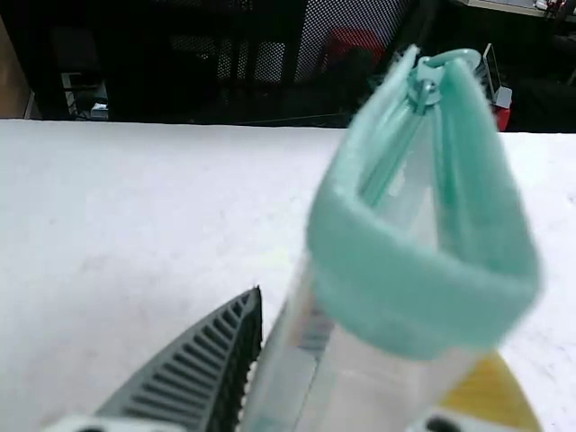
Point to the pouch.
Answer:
(423,270)

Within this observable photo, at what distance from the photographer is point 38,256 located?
294mm

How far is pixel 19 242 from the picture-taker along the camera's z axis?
0.30 meters

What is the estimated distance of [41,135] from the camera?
39.7cm

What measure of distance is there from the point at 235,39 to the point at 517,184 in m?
0.39

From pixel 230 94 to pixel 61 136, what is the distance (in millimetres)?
265

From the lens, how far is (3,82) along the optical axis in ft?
3.20

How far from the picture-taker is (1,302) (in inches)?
10.35

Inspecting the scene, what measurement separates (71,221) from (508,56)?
65.58 inches

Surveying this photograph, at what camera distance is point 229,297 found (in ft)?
0.97

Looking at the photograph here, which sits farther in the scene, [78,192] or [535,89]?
[535,89]

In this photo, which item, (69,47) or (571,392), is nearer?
(571,392)

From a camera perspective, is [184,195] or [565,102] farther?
[565,102]

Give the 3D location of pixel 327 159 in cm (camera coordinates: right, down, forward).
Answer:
(4.5, -6.3, 45.7)

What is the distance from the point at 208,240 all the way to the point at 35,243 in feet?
0.41

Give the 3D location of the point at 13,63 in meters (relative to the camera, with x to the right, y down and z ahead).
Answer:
(-0.713, -0.395, 1.053)

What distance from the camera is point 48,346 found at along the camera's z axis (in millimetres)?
248

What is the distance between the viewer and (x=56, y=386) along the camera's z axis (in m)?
0.23
